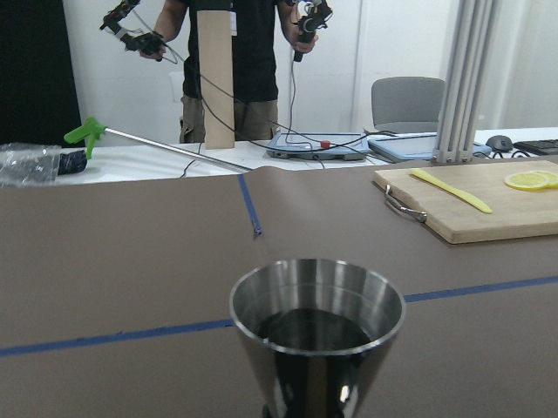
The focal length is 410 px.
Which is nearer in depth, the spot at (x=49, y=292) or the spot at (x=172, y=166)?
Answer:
the spot at (x=49, y=292)
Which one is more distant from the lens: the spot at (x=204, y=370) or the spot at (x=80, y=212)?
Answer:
the spot at (x=80, y=212)
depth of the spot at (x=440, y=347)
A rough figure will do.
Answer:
12 inches
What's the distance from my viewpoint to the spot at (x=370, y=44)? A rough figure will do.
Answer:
101 inches
